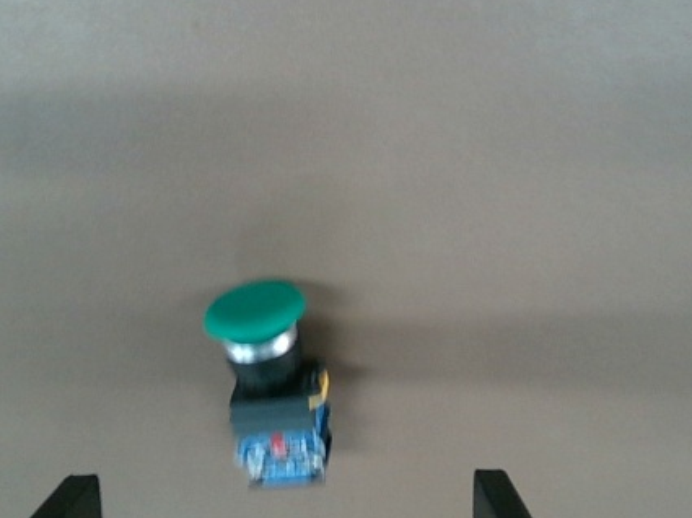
How far would the fingers have to move in a straight line to touch the green-capped button @ (251, 313)?
8.1cm

